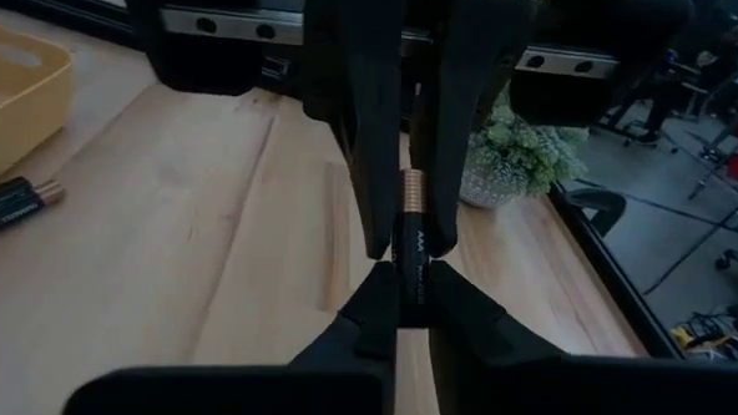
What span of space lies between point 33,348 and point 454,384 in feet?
0.76

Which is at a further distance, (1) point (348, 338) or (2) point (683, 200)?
(2) point (683, 200)

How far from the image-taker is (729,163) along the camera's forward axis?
3.33 metres

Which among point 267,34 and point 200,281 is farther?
point 200,281

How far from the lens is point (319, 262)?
321 millimetres

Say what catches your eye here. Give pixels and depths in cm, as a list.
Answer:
- small battery (408, 239): 10.6 cm

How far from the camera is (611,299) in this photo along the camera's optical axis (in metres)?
0.42

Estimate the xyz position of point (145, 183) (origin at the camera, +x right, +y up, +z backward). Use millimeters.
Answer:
(-178, 19, -320)

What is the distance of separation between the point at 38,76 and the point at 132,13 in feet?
0.91

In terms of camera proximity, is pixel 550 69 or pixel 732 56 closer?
pixel 550 69

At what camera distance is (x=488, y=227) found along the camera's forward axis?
0.45 m

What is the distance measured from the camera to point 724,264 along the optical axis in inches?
102.11

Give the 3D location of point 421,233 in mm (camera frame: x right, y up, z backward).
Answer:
(14, -7, -107)

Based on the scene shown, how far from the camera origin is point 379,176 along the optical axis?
0.11m

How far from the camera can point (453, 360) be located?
75mm

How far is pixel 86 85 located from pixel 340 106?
0.39 meters

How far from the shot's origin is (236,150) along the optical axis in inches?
15.63

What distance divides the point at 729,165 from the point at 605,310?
4027mm
